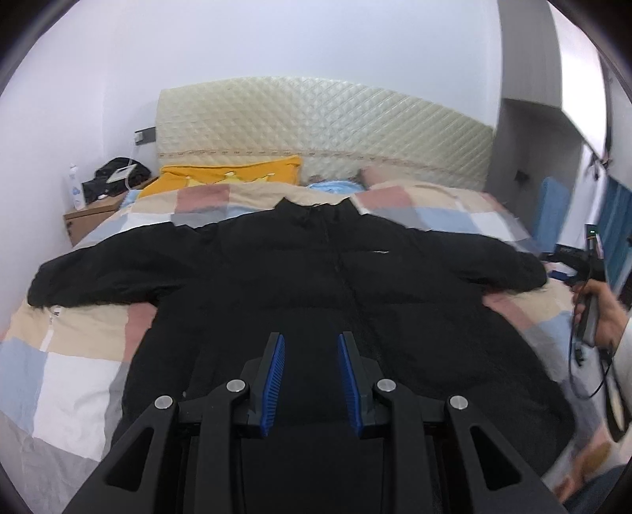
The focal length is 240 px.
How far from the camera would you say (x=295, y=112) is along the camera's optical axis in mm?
873

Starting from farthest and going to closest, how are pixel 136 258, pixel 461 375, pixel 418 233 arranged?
pixel 418 233 → pixel 136 258 → pixel 461 375

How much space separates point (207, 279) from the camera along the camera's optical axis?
36.1cm

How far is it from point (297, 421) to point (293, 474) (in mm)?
52

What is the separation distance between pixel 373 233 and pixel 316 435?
446mm

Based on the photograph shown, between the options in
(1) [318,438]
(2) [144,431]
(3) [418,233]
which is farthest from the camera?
(3) [418,233]

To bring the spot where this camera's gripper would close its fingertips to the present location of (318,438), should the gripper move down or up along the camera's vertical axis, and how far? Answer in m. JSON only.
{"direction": "down", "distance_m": 0.105}

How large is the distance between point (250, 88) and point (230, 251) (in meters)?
0.850

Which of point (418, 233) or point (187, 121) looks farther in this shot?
point (187, 121)

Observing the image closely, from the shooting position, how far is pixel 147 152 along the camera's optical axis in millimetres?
964

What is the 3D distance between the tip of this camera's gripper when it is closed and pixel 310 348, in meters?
0.142

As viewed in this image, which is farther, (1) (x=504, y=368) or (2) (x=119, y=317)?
(2) (x=119, y=317)

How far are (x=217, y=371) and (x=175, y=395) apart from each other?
0.054m

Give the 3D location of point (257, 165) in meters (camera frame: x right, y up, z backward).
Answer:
(-0.227, 0.447, -0.894)

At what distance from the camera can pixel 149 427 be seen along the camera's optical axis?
0.168ft

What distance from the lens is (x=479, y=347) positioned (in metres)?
0.276

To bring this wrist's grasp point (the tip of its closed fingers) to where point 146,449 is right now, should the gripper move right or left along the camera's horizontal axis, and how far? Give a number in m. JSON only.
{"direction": "left", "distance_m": 0.051}

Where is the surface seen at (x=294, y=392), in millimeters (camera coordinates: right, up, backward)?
(-18, -112, -214)

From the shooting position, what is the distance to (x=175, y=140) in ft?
2.828

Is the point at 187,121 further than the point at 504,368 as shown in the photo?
Yes

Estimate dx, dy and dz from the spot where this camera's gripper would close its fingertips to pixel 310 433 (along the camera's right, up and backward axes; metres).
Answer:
(-0.003, -0.101, -0.048)

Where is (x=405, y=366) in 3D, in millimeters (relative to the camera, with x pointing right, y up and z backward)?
(103, -102, -245)

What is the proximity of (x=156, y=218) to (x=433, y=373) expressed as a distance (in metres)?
0.770

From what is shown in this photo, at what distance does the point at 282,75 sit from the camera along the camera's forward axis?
822mm

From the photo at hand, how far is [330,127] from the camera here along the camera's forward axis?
0.921m

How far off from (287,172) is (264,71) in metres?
0.570

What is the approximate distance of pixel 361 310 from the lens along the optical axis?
0.335 metres
